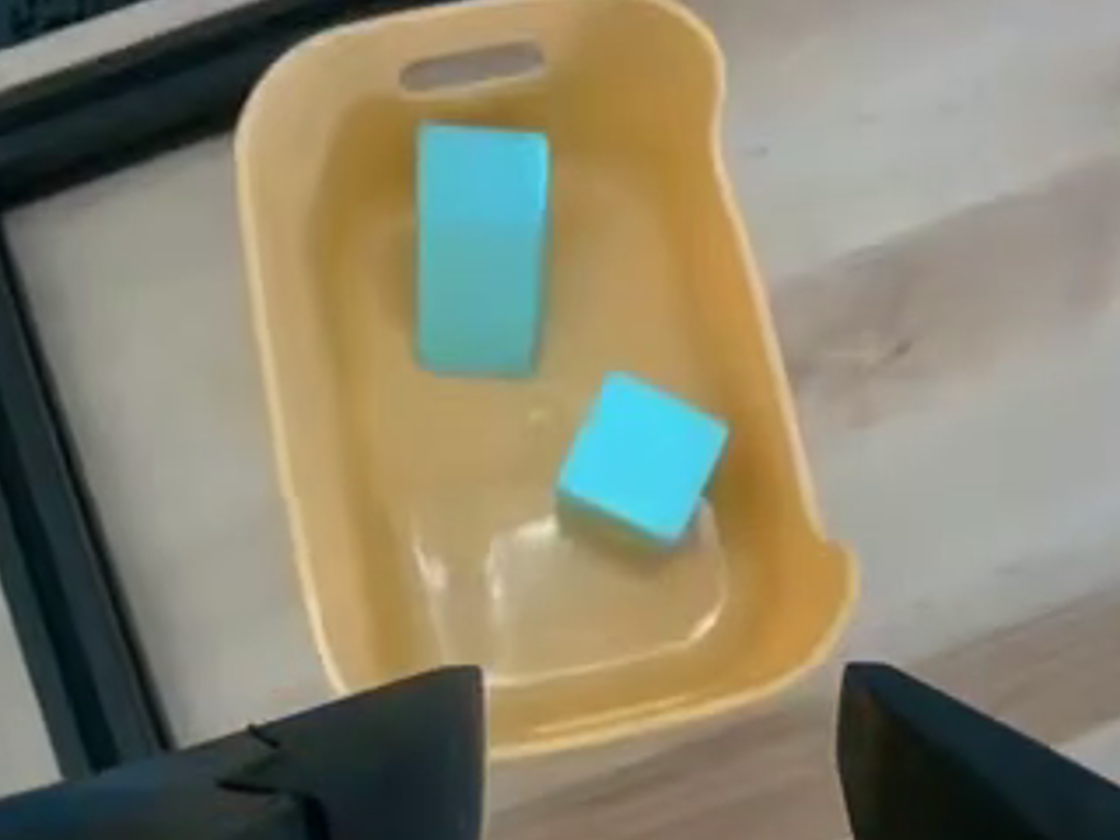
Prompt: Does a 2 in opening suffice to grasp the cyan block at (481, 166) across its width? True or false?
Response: true

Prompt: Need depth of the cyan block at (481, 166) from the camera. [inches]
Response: 10 in

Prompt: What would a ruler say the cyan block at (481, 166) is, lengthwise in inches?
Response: 2 in

